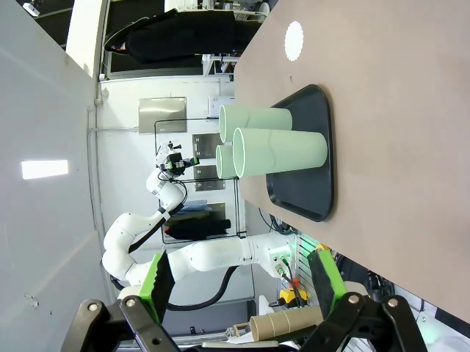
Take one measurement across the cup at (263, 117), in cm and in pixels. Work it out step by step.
True size: about 17.0 cm
Edges: (219, 124), (290, 113)
Apparent size = sqrt((290 - 219)^2 + (124 - 113)^2) = 72 px
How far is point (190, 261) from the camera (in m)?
0.911
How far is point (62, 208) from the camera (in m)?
2.700
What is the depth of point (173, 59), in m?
2.443
